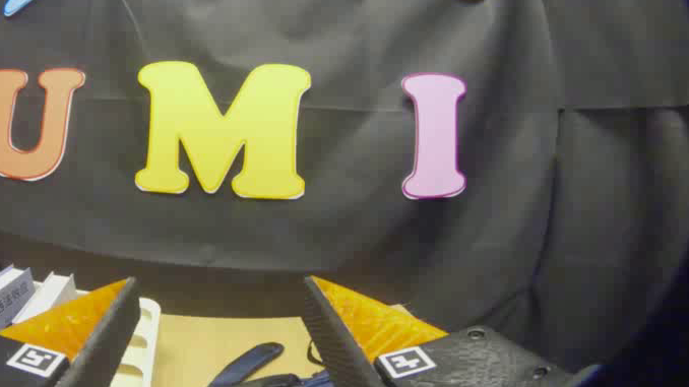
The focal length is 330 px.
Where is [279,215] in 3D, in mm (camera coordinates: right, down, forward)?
(-132, 52, 688)

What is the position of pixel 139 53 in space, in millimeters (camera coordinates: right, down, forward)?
(-415, -344, 555)

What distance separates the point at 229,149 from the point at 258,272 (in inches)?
12.22

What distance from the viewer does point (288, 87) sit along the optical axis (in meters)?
0.650

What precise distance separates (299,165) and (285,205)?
9.9cm

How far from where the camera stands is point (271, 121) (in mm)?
652

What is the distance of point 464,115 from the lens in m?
0.759

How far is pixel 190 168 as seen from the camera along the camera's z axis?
635mm

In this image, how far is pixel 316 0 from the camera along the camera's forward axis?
64.1cm

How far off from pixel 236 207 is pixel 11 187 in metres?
0.558

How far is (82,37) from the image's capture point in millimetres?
497

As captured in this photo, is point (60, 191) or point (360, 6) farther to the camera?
point (360, 6)

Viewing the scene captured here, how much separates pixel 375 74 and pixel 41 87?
2.516 ft

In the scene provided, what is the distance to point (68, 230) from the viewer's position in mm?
562

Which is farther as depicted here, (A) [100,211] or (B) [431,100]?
(B) [431,100]

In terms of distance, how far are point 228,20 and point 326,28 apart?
21.8cm

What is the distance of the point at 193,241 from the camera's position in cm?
65.3

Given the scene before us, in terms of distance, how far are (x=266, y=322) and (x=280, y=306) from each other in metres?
0.066

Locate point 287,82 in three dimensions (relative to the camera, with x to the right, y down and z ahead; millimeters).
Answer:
(-108, -257, 648)

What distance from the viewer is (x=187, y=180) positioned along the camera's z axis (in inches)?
24.93
